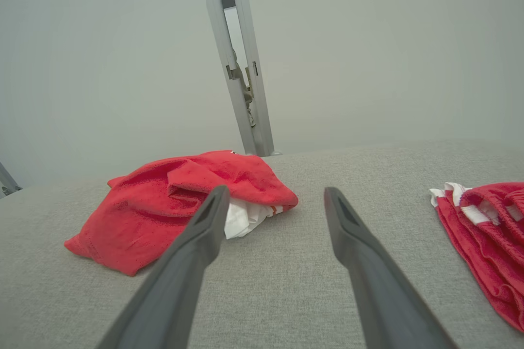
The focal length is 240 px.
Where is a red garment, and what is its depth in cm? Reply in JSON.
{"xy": [175, 203], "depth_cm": 23.7}
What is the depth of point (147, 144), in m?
0.793
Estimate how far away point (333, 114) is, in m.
0.683
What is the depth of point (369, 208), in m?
0.270
